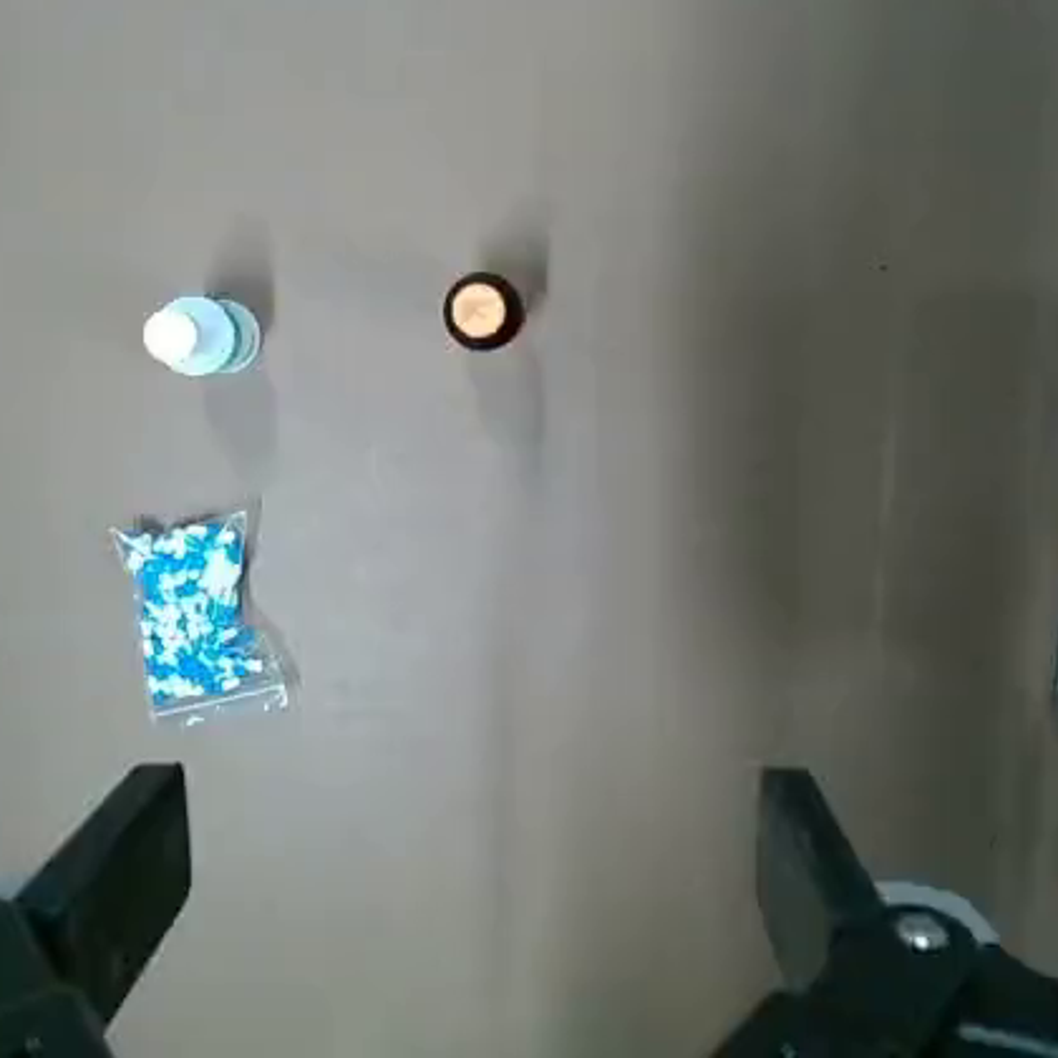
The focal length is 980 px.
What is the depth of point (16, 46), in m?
0.61
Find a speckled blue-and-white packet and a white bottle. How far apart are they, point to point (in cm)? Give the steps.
Speckled blue-and-white packet: at (210, 661), depth ~ 65.1 cm
White bottle: at (200, 338), depth ~ 54.5 cm
Offset in the image plane ~ 20.3 cm
Depth offset = 65.1 - 54.5 = 10.6 cm
Straight-line distance = sqrt(offset in the image plane**2 + depth offset**2) = sqrt(20.3**2 + 10.6**2) = 22.9 cm
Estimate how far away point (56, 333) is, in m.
0.63
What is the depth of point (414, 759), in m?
0.67
